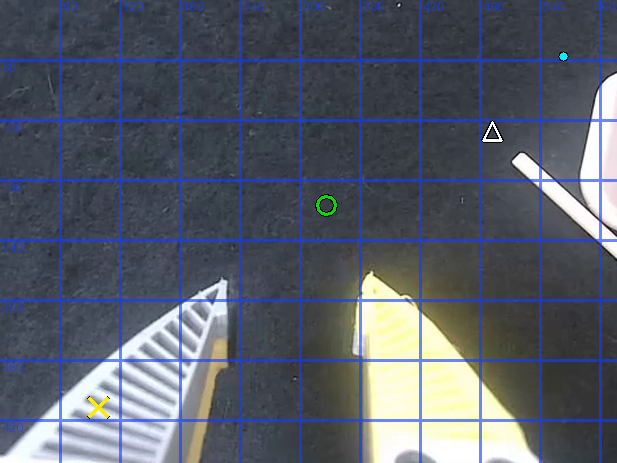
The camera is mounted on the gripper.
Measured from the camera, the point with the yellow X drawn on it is nine centimetres away.
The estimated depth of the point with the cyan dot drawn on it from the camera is twenty-three centimetres.
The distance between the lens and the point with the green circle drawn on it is nineteen centimetres.
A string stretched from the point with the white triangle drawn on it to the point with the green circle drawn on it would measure seven centimetres.
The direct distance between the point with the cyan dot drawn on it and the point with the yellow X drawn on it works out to twenty-two centimetres.
